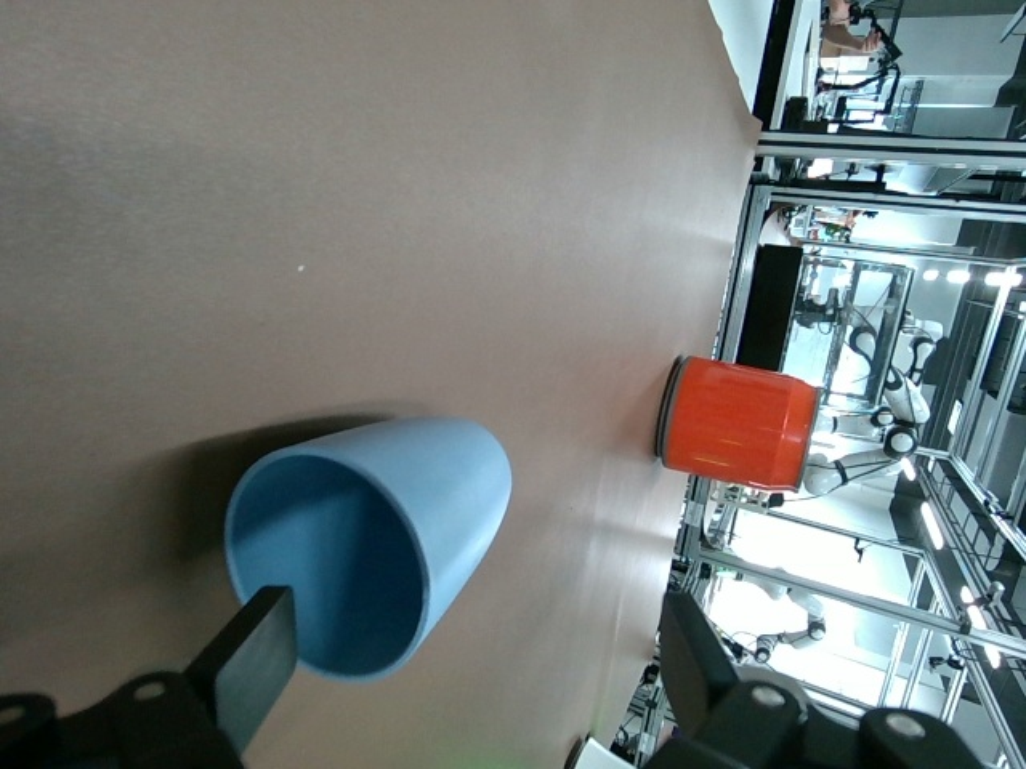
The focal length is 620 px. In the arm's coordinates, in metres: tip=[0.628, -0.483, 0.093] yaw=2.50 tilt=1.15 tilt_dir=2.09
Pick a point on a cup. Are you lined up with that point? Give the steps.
Cup: pixel (387, 537)
Spot straight below the gripper: (240, 535)
Error right in the picture ≈ 0.052 m
Error up in the picture ≈ -0.035 m
Picture right, in the arm's axes = (cos(yaw), sin(yaw)) = (cos(2.50), sin(2.50)) = (-0.801, 0.598)
Picture up, in the arm's axes = (-sin(yaw), cos(yaw)) = (-0.598, -0.801)
Move = error right × picture right + error up × picture up = 0.052 × (-0.801, 0.598) + (-0.035) × (-0.598, -0.801) = (-0.021, 0.059) m
Goal = tip + move = (0.628, -0.483) + (-0.021, 0.059) = (0.607, -0.424) m
Distance to move = √((-0.021)² + 0.059²) = 0.063 m
Lined up (within 0.02 m)? 0.063 ≥ 0.02, so no
